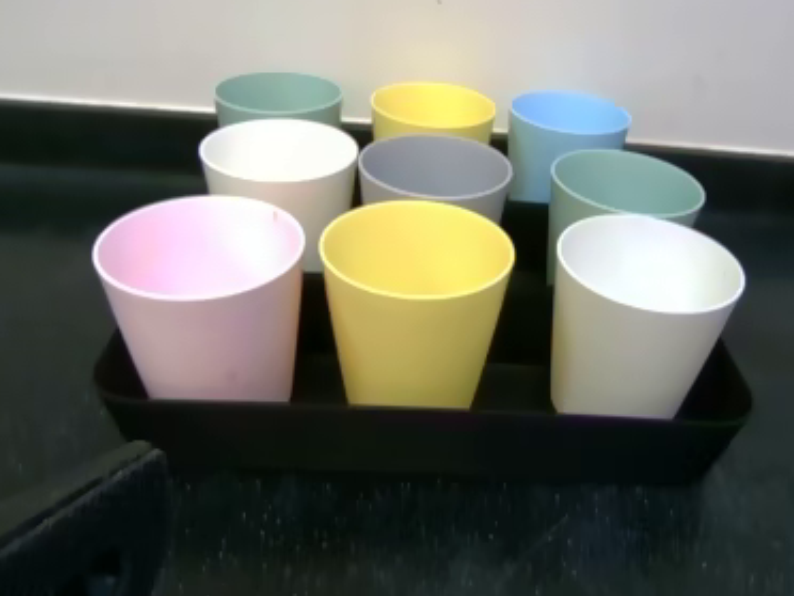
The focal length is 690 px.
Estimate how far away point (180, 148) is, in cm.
48.9
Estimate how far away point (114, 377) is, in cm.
26.5
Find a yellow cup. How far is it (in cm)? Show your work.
Location: (419, 255)
Opposite edges: (417, 201), (417, 404)
Size in the image = 404 - 201 = 203 px
Real size ≈ 8.5 cm
Depth = focal length × real size / size in the image = 690 × 8.5 / 203 = 28.9 cm
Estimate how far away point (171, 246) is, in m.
0.27
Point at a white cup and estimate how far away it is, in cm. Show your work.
Location: (645, 278)
Opposite edges: (641, 415), (653, 218)
Size in the image = √((653 - 641)² + (415 - 218)²) = 197 px
Real size ≈ 8.6 cm
Depth = focal length × real size / size in the image = 690 × 8.6 / 197 = 30.1 cm
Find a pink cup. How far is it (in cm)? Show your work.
Location: (201, 255)
Opposite edges: (194, 399), (199, 198)
Size in the image = √((199 - 194)² + (399 - 198)²) = 201 px
Real size ≈ 7.9 cm
Depth = focal length × real size / size in the image = 690 × 7.9 / 201 = 27.1 cm
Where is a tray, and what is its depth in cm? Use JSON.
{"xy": [504, 438], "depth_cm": 26.5}
